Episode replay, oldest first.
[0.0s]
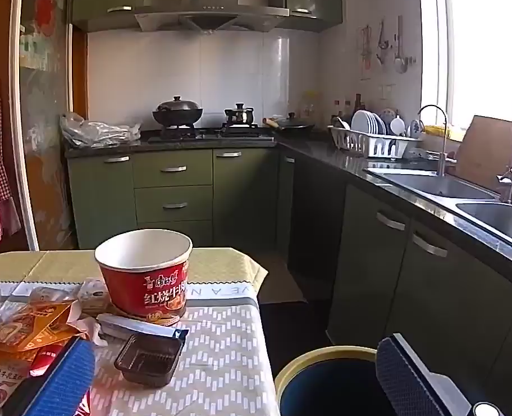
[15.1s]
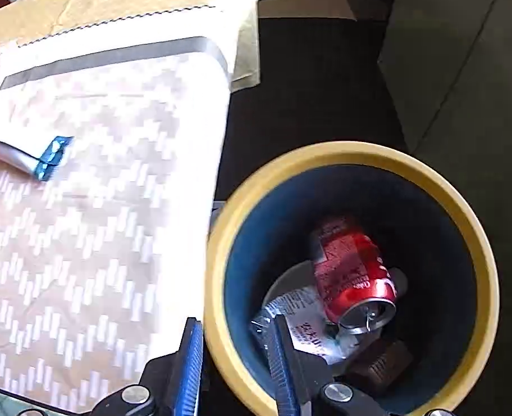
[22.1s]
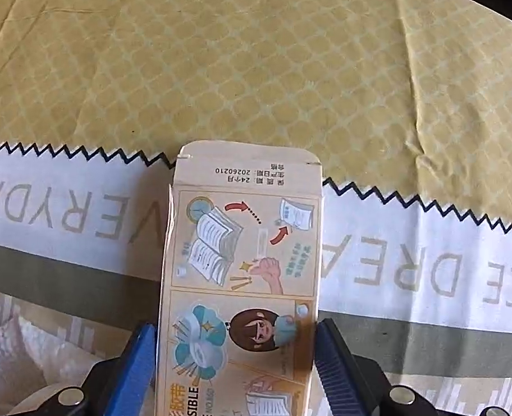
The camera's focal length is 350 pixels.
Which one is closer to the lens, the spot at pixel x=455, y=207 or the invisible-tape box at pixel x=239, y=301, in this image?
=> invisible-tape box at pixel x=239, y=301
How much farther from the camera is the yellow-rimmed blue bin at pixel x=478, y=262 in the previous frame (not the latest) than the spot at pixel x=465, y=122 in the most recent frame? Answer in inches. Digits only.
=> 4
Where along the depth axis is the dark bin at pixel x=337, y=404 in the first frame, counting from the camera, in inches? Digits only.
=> 19
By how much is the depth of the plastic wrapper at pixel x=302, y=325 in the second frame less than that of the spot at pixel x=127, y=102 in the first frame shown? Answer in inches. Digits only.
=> 77
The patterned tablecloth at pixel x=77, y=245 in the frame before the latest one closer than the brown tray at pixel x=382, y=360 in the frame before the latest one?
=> Yes
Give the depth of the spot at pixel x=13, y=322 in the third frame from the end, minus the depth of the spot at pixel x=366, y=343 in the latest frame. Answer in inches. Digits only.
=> 8
